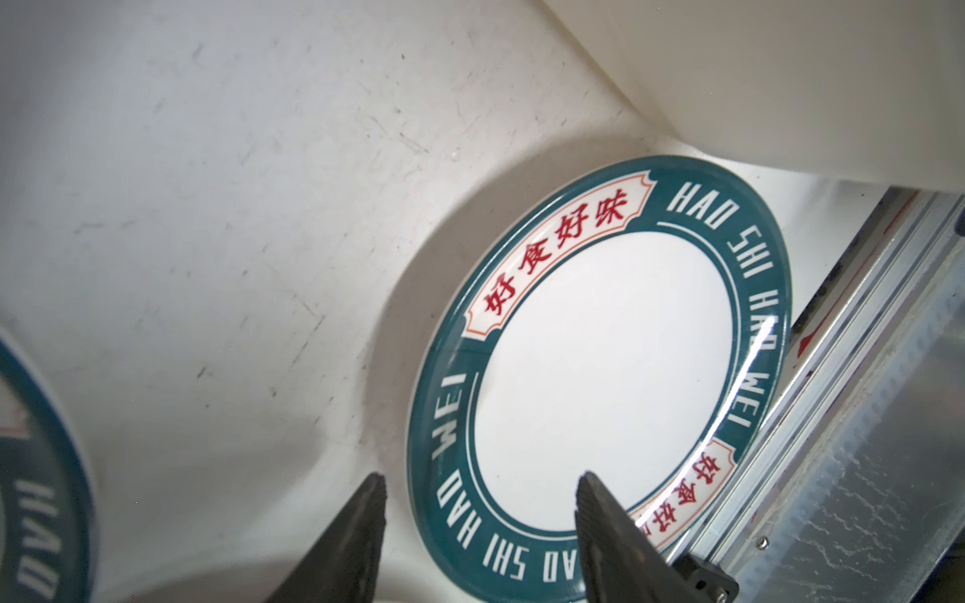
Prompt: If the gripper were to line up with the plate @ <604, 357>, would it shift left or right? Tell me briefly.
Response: Right, no doubt.

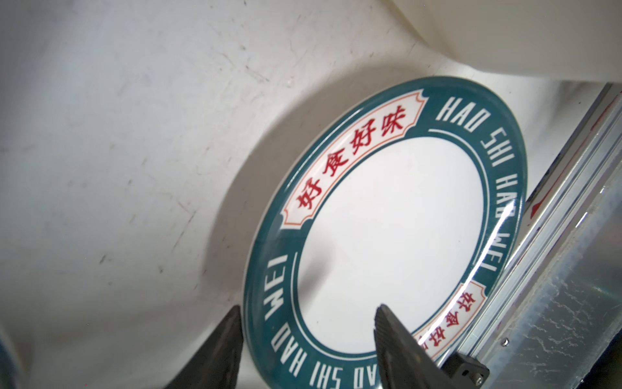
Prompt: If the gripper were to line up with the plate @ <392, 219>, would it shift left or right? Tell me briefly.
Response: Right, no doubt.

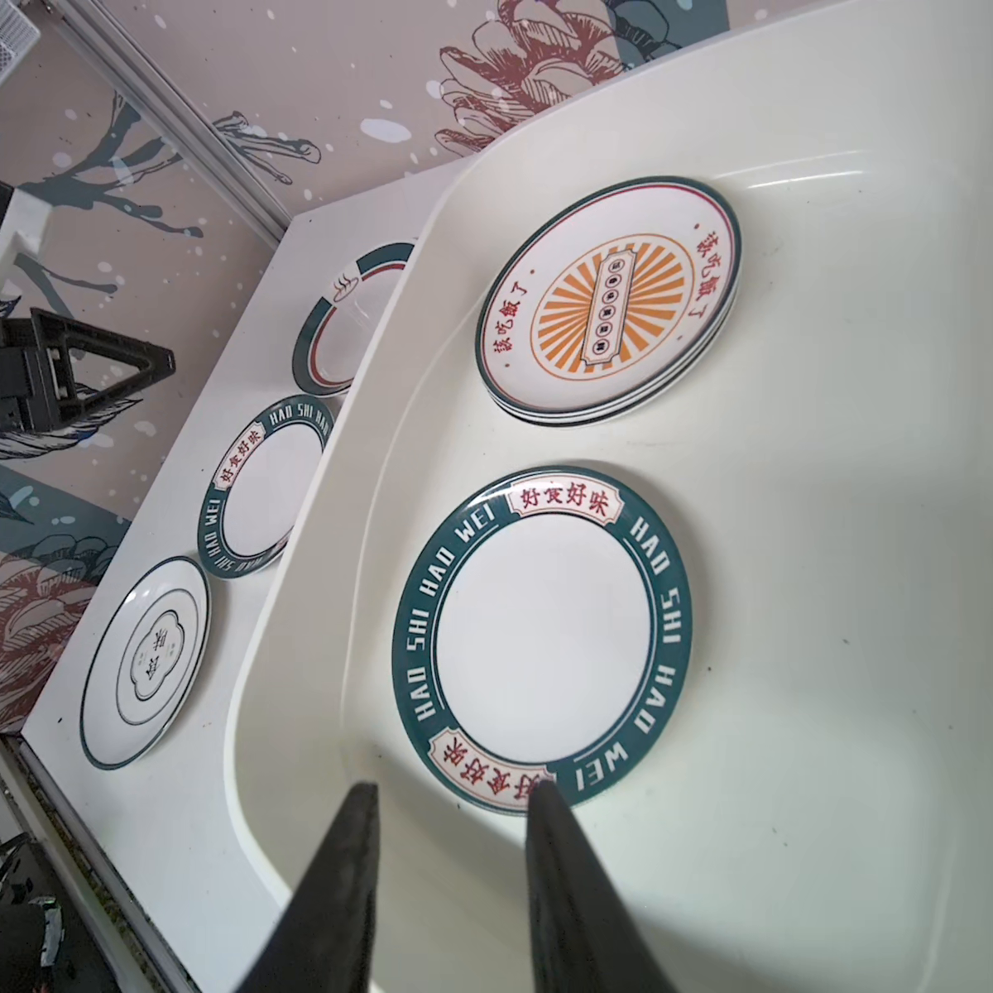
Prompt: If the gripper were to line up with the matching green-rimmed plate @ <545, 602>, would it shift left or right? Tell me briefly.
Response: Right, no doubt.

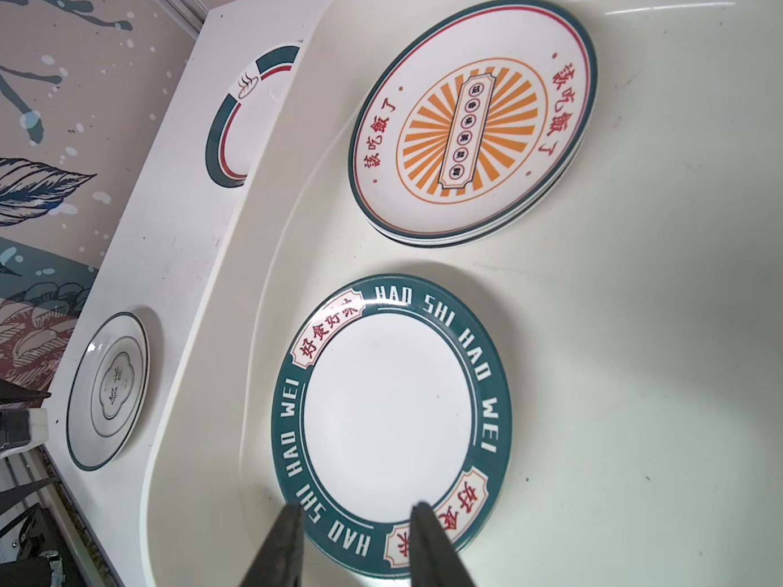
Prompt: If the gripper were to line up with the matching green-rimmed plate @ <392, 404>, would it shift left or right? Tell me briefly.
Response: Right, no doubt.

